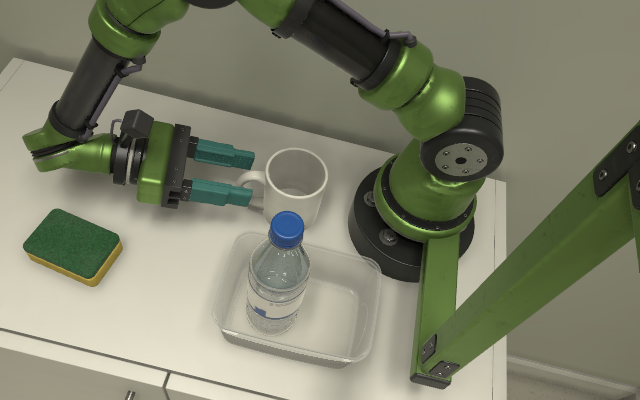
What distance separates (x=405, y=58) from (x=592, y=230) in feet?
0.82

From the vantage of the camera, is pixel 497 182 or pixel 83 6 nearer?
pixel 83 6

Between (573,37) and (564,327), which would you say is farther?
(564,327)

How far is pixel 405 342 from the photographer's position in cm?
66.1

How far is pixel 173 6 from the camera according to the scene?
0.44 m

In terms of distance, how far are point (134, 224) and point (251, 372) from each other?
0.822 feet

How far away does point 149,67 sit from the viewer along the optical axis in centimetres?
80.8

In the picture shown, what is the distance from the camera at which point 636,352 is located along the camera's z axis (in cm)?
126.0

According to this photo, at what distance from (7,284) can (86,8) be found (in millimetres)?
389

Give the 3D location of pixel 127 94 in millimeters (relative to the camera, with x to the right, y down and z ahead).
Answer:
(-299, -164, 816)

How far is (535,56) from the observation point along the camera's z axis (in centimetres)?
65.6

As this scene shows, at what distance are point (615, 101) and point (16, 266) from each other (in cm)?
78.7

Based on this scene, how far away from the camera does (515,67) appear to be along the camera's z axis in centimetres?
67.5

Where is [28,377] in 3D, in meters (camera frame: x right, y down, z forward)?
(-0.392, 0.239, 0.706)

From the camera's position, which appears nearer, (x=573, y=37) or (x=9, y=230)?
(x=573, y=37)

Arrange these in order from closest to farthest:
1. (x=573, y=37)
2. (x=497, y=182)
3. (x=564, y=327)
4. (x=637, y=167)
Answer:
(x=637, y=167) < (x=573, y=37) < (x=497, y=182) < (x=564, y=327)

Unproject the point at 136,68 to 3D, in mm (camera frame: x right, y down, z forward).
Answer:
(-175, -125, 500)

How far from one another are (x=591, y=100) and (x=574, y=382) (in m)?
1.05

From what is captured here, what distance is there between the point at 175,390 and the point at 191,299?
109 millimetres

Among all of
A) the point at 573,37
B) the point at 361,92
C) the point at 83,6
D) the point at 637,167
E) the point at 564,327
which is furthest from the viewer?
the point at 564,327

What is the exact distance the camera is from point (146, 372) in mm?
598

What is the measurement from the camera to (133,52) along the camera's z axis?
1.596 ft

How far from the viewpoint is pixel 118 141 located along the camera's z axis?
60.2 centimetres
